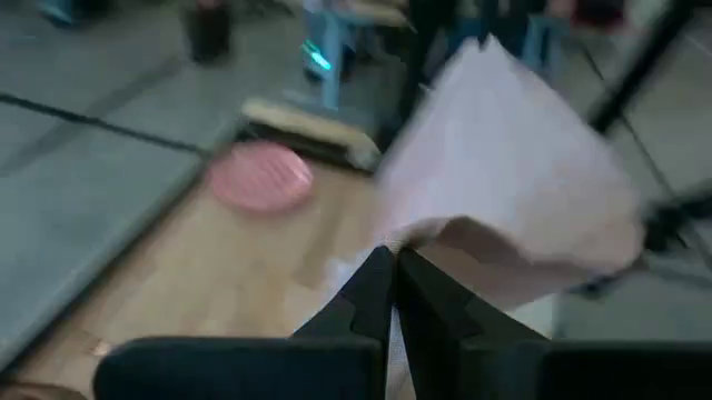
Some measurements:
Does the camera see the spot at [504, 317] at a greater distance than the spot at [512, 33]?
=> No
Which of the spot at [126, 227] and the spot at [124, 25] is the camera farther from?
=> The spot at [124, 25] is the more distant one.
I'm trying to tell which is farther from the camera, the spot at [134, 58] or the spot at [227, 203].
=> The spot at [134, 58] is farther.
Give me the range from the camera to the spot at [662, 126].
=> About 2.82 m from the camera.
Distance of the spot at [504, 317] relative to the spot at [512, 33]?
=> 0.32 m
